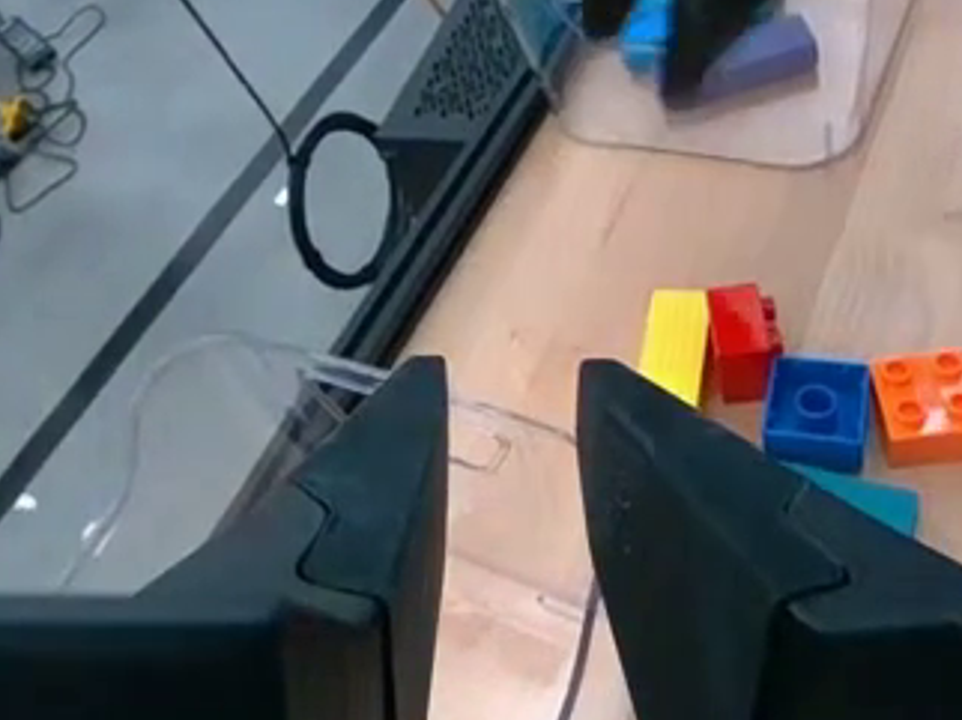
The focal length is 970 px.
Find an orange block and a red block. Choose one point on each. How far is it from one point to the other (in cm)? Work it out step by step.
Orange block: at (936, 422), depth ≈ 31.5 cm
Red block: at (745, 330), depth ≈ 35.4 cm
Difference across the image ≈ 5.7 cm
Depth difference = 35.4 - 31.5 = 3.9 cm
Total distance = √(difference across the image² + depth difference²) = √(5.7² + 3.9²) = 6.9 cm
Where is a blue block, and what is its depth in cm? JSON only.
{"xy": [817, 386], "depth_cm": 33.5}
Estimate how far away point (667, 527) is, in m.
0.077
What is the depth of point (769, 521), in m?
0.068
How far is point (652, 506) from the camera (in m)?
0.080
